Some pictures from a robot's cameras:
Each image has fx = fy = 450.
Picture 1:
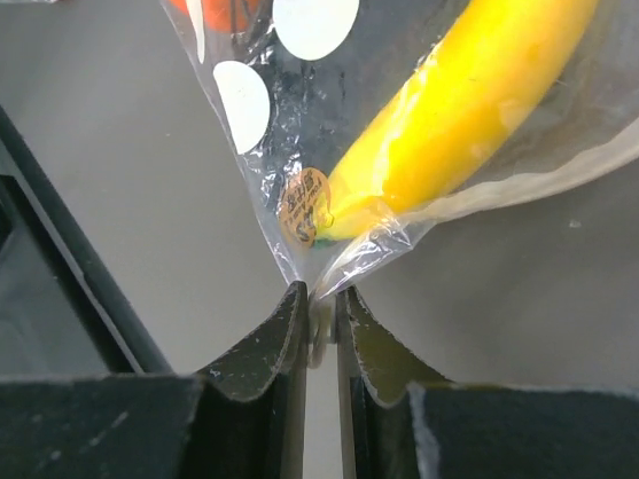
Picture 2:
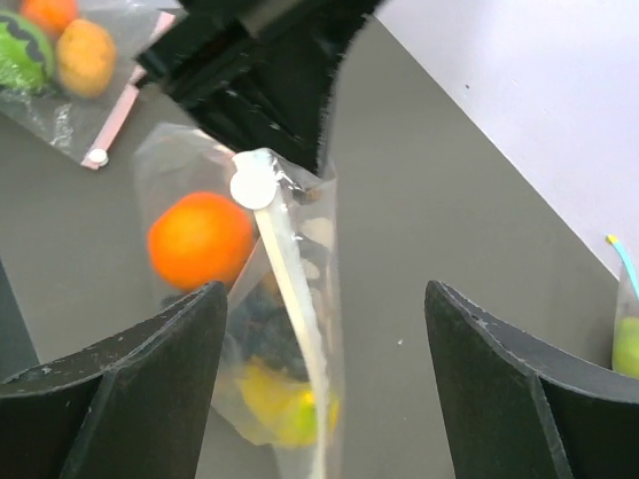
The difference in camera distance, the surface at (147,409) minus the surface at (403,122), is -0.617 metres.
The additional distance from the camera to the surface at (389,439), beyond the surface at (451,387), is 0.301 metres.
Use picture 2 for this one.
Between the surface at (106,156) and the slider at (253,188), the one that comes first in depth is the slider at (253,188).
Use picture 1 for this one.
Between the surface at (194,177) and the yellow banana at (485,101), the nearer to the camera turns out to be the yellow banana at (485,101).
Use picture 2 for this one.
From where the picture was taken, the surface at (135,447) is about 0.082 metres away.
